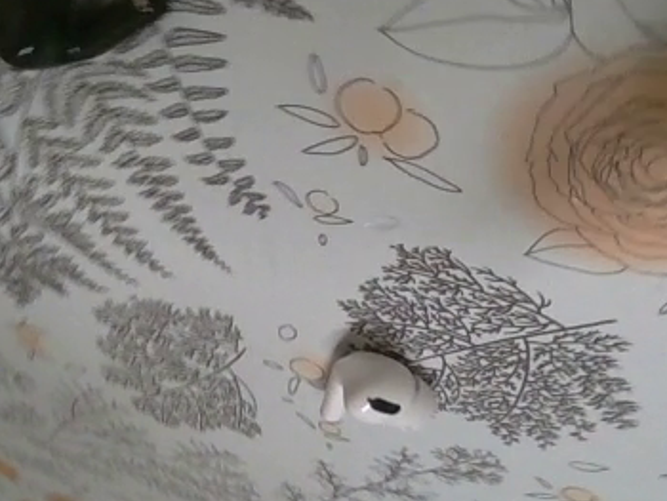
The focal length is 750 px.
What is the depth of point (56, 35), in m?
0.119
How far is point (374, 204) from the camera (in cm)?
13.2
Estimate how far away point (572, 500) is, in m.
0.182
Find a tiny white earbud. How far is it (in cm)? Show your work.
Pixel: (372, 389)
Edge pixels: (327, 385), (435, 394)
Apparent span = sqrt((435 - 327)**2 + (394 - 385)**2) = 108 px
Real span ~ 2.5 cm
Depth = focal length * real span / apparent span = 750 * 2.5 / 108 = 17.4 cm
